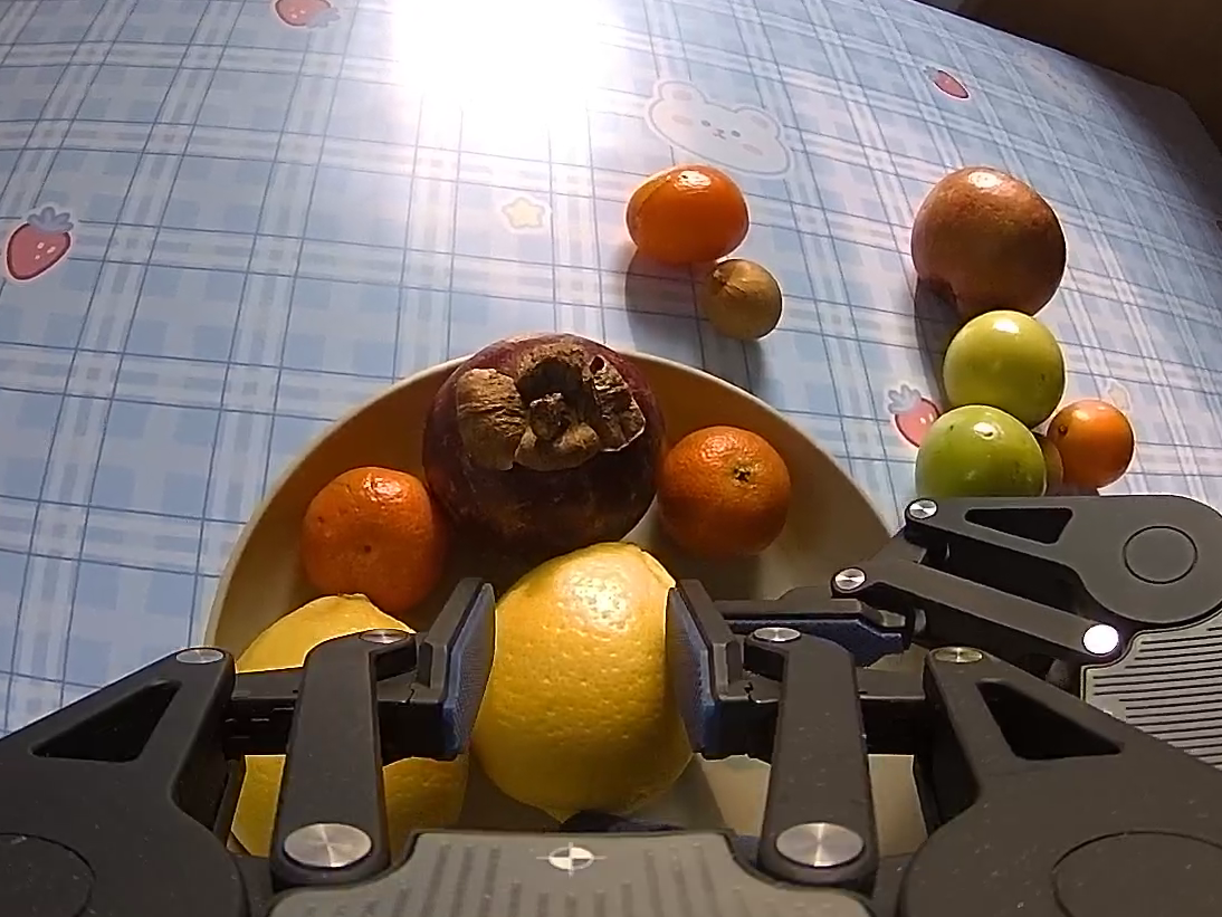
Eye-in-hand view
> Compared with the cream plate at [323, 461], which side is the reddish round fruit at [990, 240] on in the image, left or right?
right
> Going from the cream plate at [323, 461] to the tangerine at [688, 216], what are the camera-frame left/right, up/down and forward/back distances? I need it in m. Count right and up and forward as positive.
(0.101, 0.077, 0.072)
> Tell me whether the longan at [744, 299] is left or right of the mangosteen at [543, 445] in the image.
right
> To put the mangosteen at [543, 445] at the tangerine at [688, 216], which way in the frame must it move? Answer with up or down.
up
